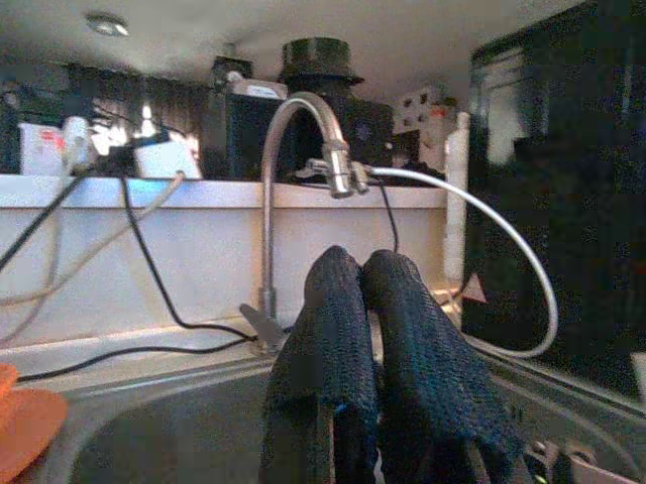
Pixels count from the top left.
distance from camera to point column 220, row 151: 0.658 m
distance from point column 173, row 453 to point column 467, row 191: 0.523 m
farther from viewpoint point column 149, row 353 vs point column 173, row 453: point column 149, row 353
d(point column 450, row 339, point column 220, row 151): 0.643 m
